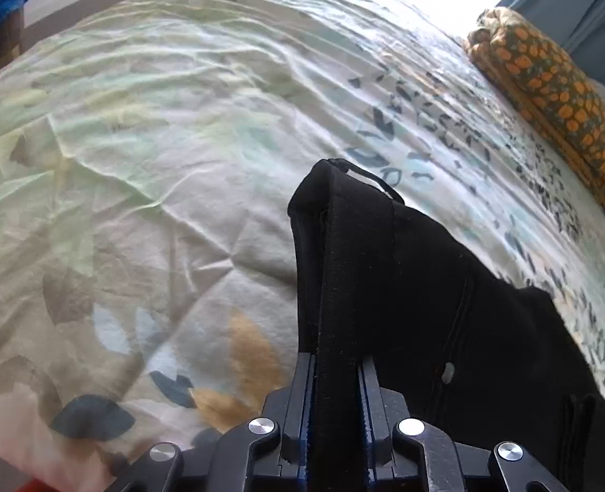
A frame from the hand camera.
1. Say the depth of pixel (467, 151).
In camera coordinates, pixel (467, 151) has a depth of 0.424 m.
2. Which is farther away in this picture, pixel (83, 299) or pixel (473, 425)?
Of pixel (83, 299) and pixel (473, 425), the one sitting further away is pixel (473, 425).
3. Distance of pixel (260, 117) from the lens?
Pixel (260, 117) is at a depth of 0.279 m.
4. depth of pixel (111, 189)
As far as I can tell, pixel (111, 189) is 0.182 m from the camera.
